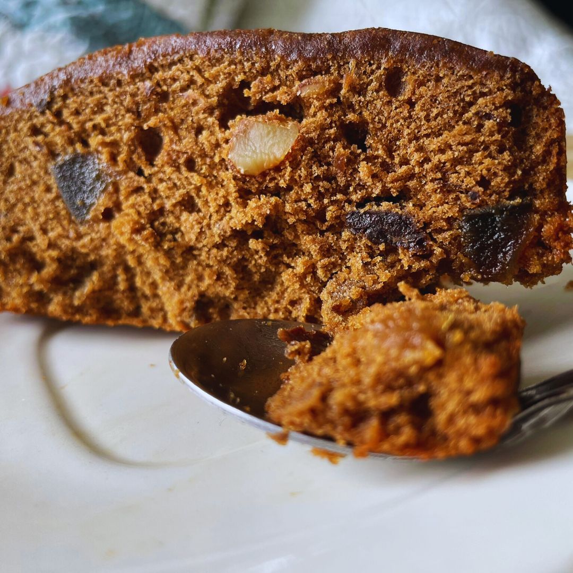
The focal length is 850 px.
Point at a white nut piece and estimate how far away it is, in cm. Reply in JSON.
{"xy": [261, 143], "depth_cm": 12.5}
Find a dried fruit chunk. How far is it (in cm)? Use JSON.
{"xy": [388, 228], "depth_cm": 12.4}
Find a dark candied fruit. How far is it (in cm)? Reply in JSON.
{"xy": [496, 237], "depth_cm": 12.1}
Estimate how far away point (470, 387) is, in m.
0.092
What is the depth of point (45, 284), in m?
0.144
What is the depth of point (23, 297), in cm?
14.6
